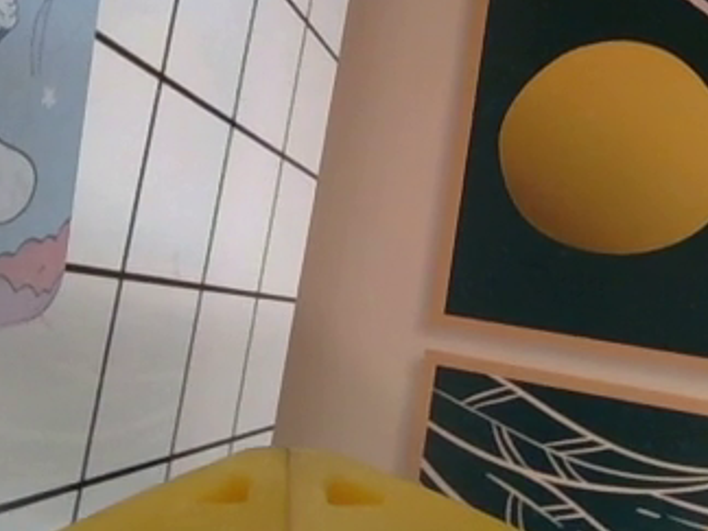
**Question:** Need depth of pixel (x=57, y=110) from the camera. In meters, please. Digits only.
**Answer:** 0.214

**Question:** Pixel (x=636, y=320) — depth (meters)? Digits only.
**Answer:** 0.700

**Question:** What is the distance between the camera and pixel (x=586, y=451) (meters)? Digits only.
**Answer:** 0.700

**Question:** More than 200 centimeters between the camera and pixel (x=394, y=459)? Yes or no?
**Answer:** No

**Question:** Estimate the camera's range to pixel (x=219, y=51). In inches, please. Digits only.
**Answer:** 18.9

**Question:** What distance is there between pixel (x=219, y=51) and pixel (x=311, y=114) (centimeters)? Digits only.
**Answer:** 18.6

